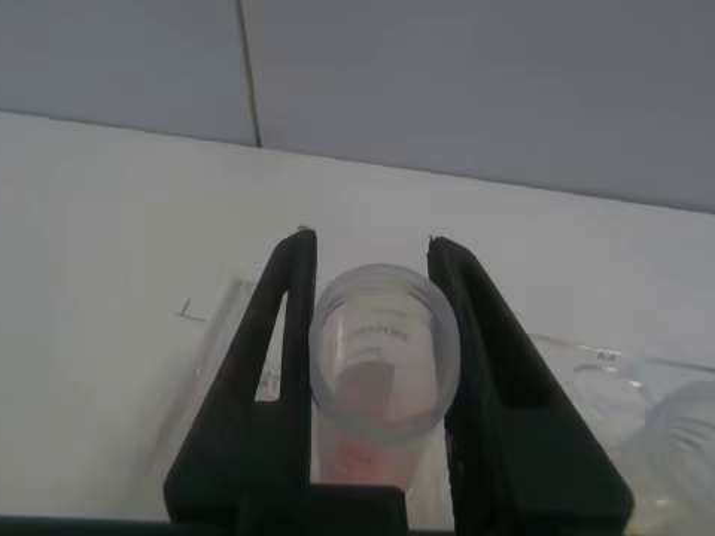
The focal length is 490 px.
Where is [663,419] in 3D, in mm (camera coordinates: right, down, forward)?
(144, 71, 234)

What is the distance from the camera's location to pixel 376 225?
0.320 metres

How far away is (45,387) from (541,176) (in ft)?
1.076

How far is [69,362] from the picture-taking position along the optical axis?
246 millimetres

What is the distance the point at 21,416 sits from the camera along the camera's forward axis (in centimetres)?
22.4

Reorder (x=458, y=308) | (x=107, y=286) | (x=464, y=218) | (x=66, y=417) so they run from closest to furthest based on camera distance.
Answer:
(x=458, y=308)
(x=66, y=417)
(x=107, y=286)
(x=464, y=218)

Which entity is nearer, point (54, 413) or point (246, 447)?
point (246, 447)

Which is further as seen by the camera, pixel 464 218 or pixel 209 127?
pixel 209 127

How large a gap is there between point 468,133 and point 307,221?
12.2cm

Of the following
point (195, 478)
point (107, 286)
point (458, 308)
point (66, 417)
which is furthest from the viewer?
point (107, 286)

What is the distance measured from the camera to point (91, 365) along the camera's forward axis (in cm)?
24.5

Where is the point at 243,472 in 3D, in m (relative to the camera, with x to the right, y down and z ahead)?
(-0.016, 0.029, 0.067)

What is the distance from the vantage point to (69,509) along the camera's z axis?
19.7cm

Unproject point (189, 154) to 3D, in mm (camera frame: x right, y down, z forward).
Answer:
(-129, -87, 365)

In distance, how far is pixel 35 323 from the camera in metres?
0.261

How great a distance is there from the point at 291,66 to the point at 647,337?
266 millimetres

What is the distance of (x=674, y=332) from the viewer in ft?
0.878

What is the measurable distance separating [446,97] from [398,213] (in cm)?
8.0

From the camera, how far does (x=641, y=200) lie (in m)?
0.339

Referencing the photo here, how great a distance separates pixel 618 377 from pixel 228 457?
0.236 metres

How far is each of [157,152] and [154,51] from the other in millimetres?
74

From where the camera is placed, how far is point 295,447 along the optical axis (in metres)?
0.071

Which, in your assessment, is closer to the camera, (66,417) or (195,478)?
(195,478)
